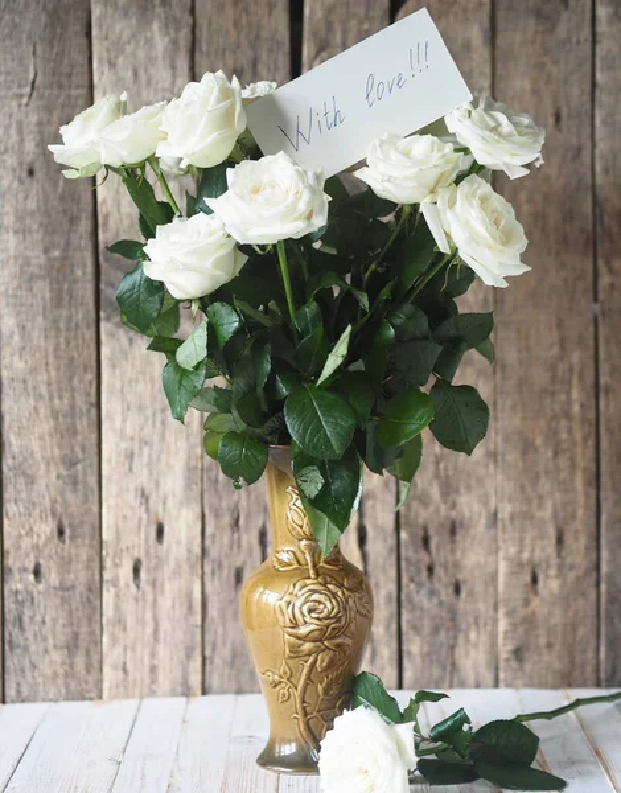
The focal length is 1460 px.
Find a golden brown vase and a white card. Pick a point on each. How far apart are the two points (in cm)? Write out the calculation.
Golden brown vase: pixel (303, 628), depth: about 112.3 cm
White card: pixel (362, 98), depth: about 111.3 cm
Difference across the image: about 40.8 cm
Depth difference = 112.3 - 111.3 = 1.0 cm
Distance = sqrt(difference across the image^2 + depth difference^2) = sqrt(40.8^2 + 1.0^2) = 40.8 cm
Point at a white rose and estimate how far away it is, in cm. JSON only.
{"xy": [271, 201], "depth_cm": 102.4}
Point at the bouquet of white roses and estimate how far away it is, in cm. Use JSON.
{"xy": [312, 282], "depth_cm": 109.5}
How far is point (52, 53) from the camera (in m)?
1.36
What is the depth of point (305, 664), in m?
1.13
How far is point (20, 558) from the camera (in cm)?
137.7
